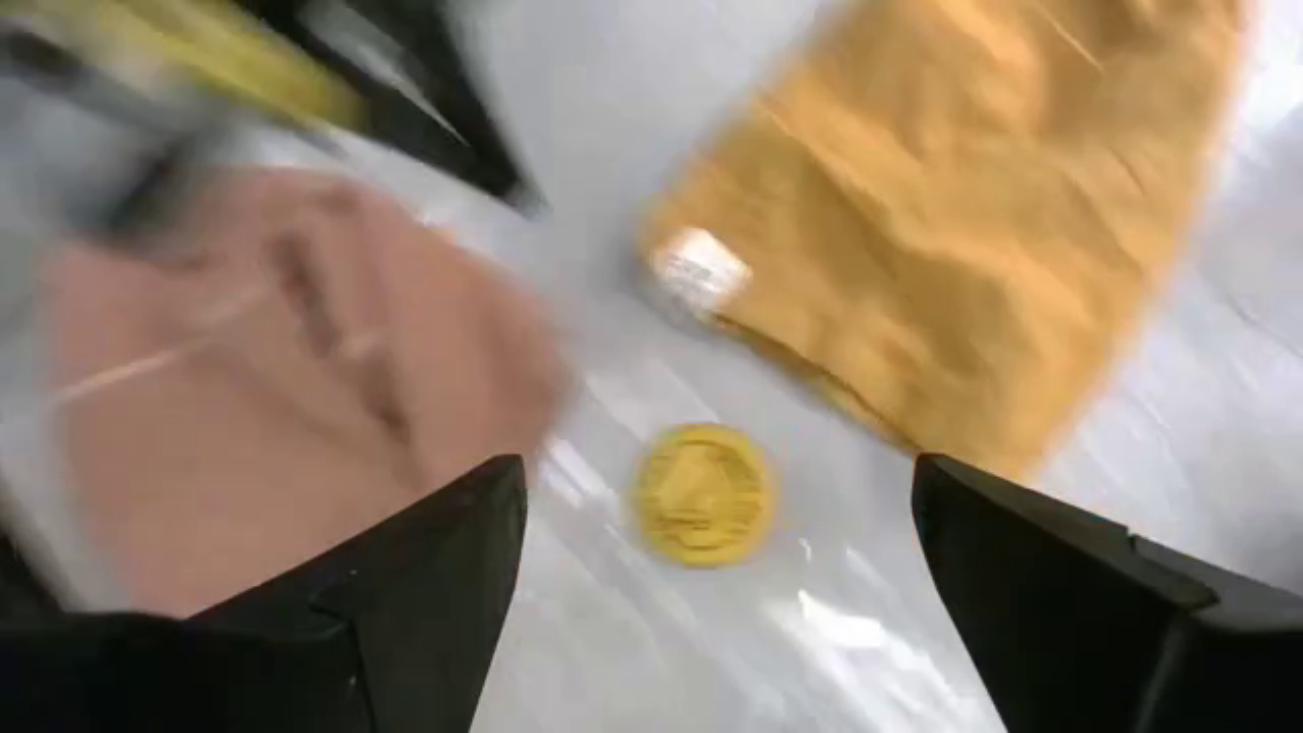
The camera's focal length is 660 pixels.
width of the yellow-lidded jar (inches) = 2.8
the yellow-lidded jar depth (inches) = 12.9
